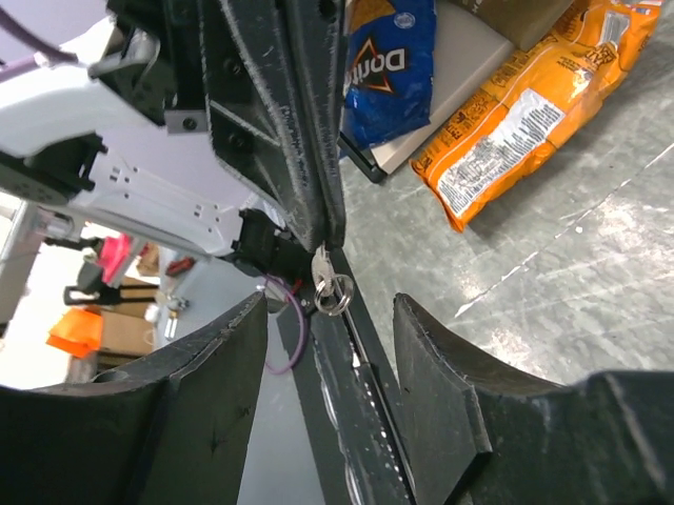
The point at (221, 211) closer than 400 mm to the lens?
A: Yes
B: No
B

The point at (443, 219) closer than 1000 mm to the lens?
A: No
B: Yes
B

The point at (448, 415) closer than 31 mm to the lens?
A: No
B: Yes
A

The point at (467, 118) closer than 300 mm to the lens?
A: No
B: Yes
A

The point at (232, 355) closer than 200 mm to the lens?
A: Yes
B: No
A

